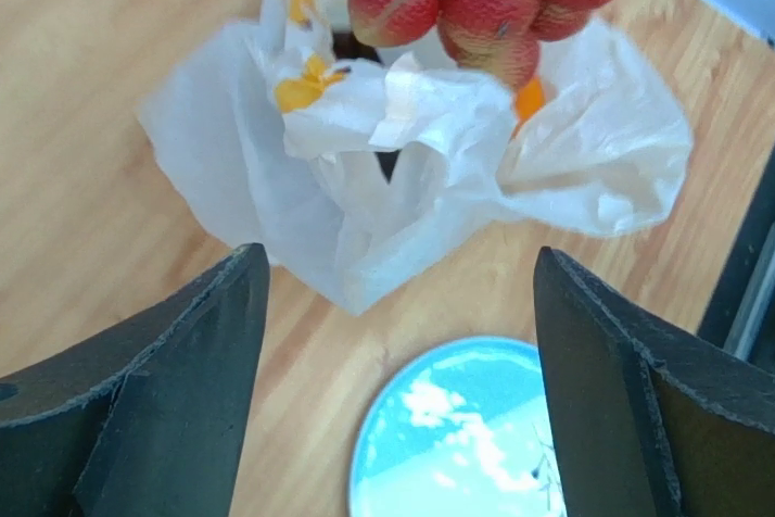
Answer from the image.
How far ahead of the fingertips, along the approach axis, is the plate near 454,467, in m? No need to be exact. 0.08
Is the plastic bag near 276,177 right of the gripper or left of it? left
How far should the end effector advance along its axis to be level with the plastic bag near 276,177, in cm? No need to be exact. 17
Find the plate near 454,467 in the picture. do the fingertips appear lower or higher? higher
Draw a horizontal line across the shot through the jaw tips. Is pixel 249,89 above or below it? above
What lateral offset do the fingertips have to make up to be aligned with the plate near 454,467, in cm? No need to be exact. right 4
